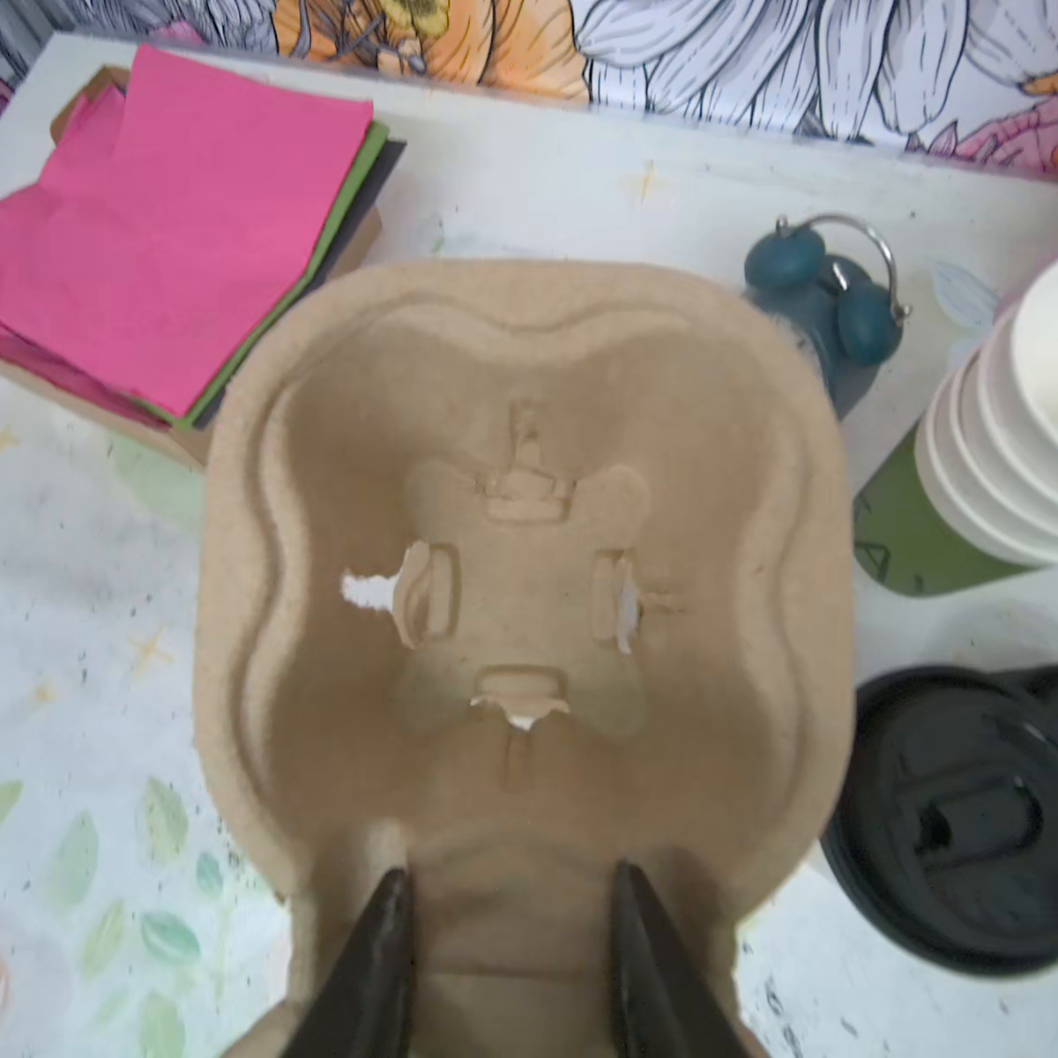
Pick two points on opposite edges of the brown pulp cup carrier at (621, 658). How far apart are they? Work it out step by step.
True size ~ 10.2 cm
Endpoints: (197, 658), (851, 658)
Size in pixels = 851 - 197 = 654 px
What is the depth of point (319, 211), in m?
0.332
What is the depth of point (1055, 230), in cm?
37.5
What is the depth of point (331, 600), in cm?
10.4
